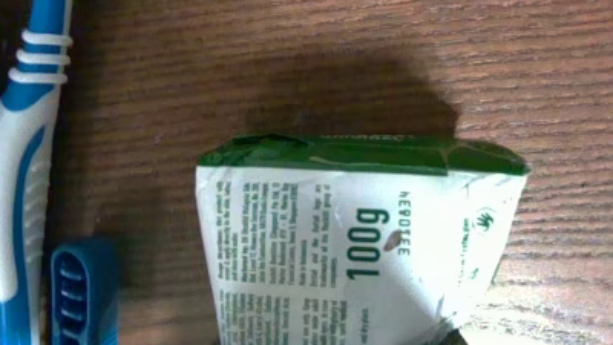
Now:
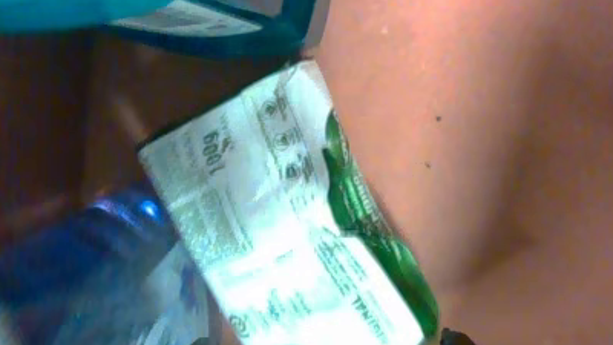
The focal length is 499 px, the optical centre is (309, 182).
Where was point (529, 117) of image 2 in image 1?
out of view
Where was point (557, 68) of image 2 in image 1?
out of view
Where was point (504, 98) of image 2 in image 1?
out of view
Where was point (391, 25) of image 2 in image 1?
out of view
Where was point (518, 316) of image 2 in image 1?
out of view
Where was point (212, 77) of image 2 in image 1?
out of view
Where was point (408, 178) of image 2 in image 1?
out of view
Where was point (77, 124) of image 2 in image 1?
out of view
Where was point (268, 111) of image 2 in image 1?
moved
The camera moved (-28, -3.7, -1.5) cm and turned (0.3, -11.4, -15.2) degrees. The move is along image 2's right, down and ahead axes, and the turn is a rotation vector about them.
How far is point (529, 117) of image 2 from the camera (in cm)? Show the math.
Same point in image 1: out of view, so can't triangulate
Estimated depth ≈ 14.8 cm
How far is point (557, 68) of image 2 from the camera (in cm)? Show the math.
Same point in image 1: out of view, so can't triangulate
Estimated depth ≈ 14.4 cm
